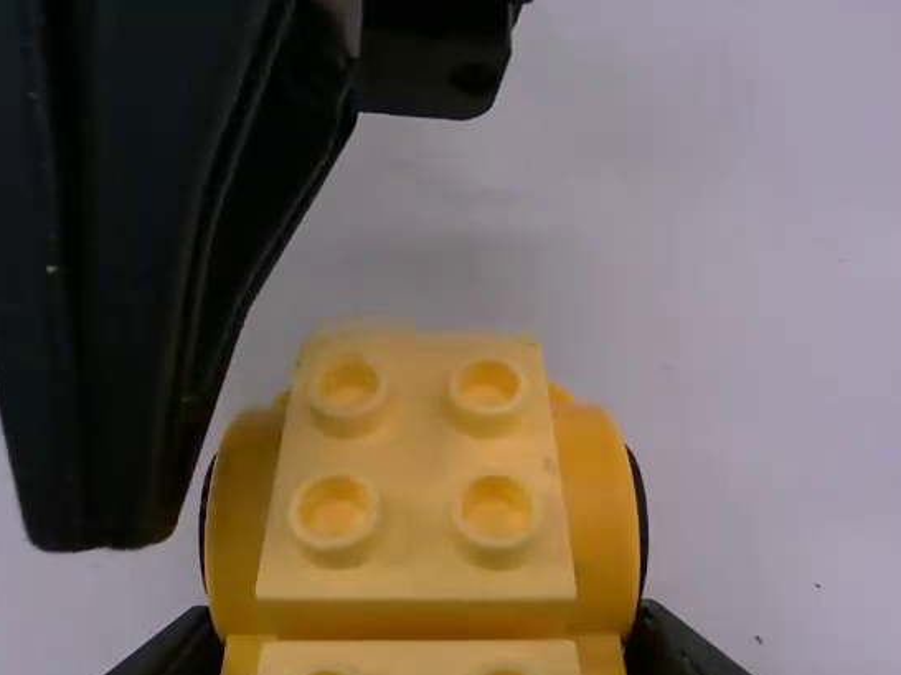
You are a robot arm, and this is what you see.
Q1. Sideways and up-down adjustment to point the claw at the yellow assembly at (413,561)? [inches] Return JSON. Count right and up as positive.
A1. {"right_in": 0.0, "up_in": 1.1}

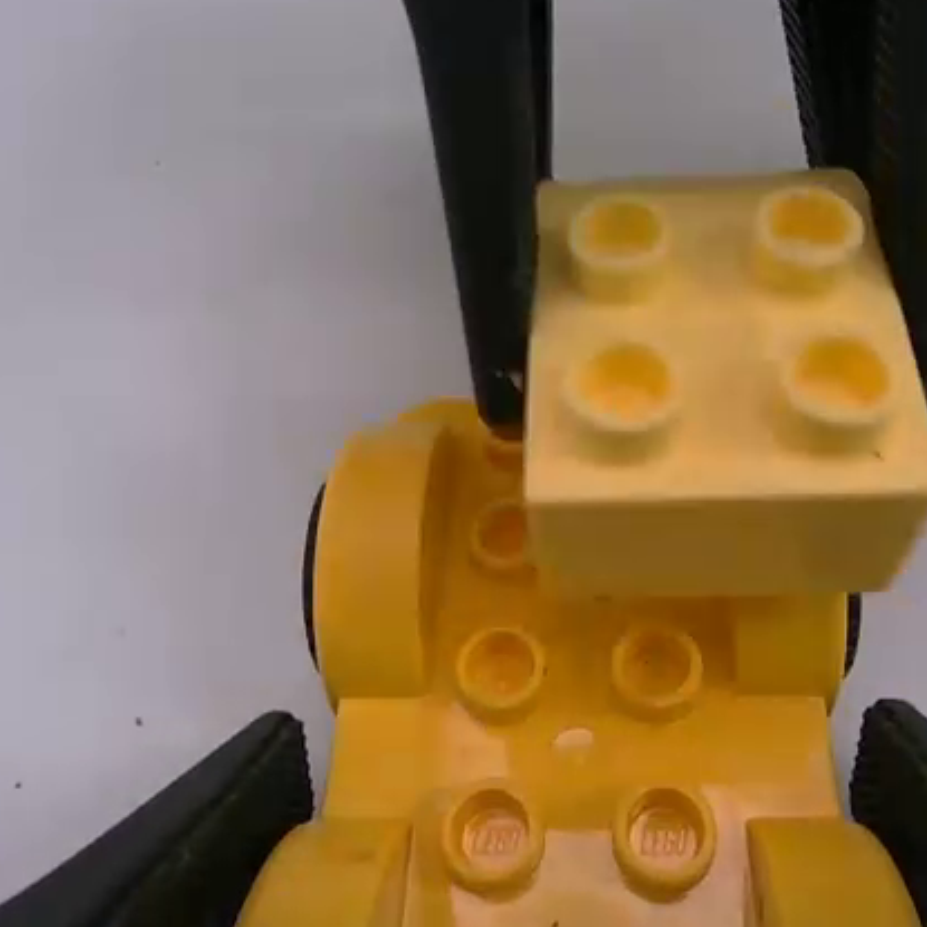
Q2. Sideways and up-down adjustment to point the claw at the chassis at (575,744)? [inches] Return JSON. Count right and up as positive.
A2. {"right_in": 0.0, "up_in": 0.2}

